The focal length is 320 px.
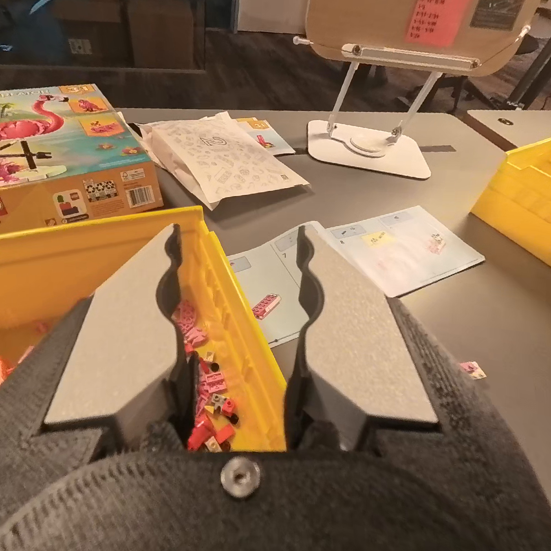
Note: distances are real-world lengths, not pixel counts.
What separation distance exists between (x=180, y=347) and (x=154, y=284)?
28 millimetres

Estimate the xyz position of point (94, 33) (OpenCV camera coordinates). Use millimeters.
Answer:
(-1425, -1876, 2221)

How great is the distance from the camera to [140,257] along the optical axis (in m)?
0.105

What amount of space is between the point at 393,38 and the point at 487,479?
0.589 metres

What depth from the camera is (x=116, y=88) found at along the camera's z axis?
6.776 feet

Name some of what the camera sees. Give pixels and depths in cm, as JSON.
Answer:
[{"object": "flat printed paper bag", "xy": [226, 162], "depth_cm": 43.9}, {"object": "grey table", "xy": [526, 403], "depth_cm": 34.3}]

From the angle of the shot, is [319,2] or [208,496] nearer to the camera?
[208,496]

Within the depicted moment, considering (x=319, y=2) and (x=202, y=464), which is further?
(x=319, y=2)

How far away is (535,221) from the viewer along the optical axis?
47.8 cm

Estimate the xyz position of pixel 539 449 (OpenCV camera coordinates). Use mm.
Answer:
(227, 153, 315)

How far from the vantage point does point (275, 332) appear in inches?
13.09

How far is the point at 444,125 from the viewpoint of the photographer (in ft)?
2.548

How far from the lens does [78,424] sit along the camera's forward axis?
2.31 inches

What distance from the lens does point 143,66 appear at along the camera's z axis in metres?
2.371

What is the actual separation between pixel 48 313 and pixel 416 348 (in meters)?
0.321

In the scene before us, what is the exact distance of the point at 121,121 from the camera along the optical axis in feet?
1.380

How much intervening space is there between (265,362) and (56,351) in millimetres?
145
